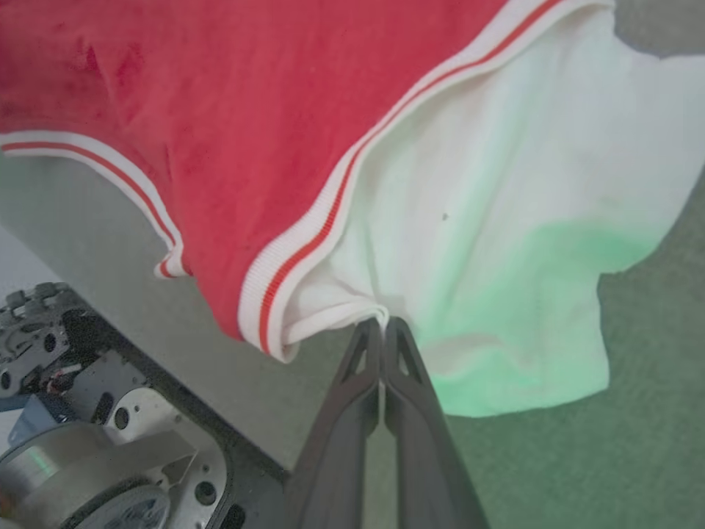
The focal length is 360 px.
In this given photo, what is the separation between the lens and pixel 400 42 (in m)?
0.128

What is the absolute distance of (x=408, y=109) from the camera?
124 mm

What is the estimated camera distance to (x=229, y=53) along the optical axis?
0.151m

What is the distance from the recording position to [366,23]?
13.2 centimetres

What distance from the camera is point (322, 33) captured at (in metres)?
0.138

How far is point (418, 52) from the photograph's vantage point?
0.414ft

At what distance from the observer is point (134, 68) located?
0.546 feet

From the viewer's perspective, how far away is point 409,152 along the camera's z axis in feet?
0.424
